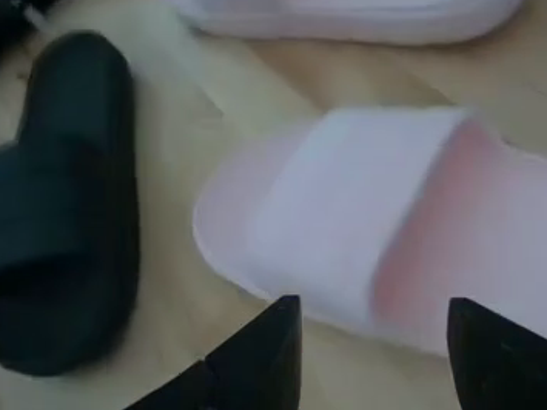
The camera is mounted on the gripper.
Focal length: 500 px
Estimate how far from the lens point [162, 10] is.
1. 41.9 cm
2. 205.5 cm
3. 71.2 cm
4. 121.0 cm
1
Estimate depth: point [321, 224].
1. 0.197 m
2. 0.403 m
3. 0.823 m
1
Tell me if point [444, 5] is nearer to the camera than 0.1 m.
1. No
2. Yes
1
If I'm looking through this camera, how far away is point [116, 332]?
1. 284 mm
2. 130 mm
1
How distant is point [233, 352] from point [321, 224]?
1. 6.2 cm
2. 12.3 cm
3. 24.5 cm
2
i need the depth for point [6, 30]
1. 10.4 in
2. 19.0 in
2
